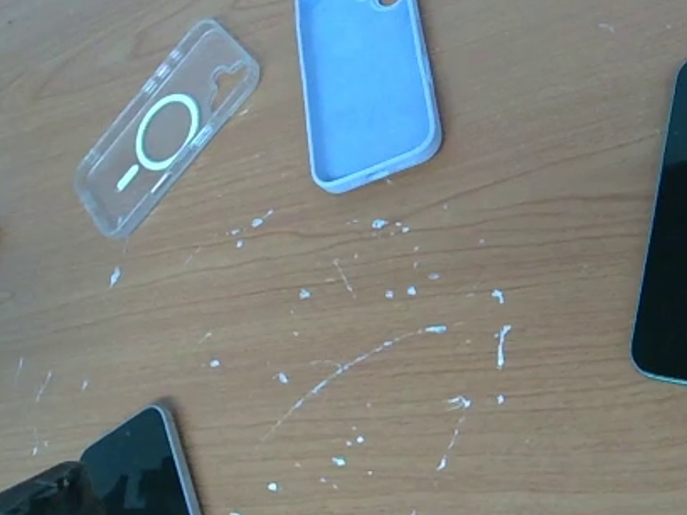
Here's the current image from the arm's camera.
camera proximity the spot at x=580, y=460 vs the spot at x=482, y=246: spot at x=580, y=460
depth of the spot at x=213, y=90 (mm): 448
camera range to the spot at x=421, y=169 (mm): 349
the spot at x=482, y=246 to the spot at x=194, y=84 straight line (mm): 245
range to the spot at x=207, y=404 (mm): 375
